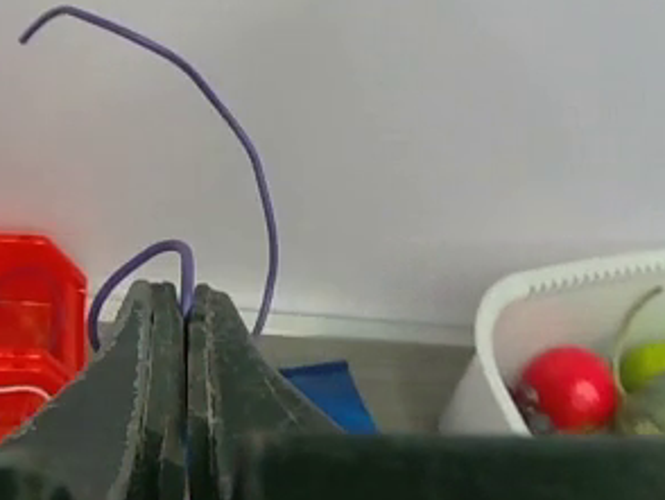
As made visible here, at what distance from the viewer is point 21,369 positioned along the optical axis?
24.32 inches

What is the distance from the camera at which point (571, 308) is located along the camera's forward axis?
802 millimetres

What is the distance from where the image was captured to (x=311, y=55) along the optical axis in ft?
2.074

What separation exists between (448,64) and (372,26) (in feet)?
0.233

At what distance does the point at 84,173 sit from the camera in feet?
2.222

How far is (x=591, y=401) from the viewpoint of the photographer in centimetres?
79.2

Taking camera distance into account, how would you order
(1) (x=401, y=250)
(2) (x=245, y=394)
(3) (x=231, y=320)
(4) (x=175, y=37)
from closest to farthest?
(2) (x=245, y=394) < (3) (x=231, y=320) < (4) (x=175, y=37) < (1) (x=401, y=250)

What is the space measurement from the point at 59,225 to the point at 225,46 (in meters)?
0.220

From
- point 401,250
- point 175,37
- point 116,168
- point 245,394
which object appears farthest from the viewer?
point 401,250

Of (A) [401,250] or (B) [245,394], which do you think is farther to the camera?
(A) [401,250]

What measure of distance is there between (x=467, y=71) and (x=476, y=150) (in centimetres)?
8.3

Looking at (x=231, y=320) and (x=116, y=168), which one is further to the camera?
(x=116, y=168)

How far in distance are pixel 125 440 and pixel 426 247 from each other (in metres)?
0.738

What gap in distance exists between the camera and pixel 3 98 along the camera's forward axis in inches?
23.98

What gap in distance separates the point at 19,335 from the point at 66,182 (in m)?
0.141

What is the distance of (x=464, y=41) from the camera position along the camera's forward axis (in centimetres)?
64.9

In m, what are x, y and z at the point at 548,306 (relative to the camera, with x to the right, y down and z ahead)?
(0.179, 0.047, 0.784)

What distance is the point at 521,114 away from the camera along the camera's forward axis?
0.711m

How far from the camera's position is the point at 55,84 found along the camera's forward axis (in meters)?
0.609

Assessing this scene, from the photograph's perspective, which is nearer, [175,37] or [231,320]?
[231,320]

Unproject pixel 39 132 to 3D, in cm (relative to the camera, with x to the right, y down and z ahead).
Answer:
(-21.8, -8.8, 63.8)

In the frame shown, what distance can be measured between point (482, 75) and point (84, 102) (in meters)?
0.295

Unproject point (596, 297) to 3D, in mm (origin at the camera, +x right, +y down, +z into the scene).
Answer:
(223, 40, 807)
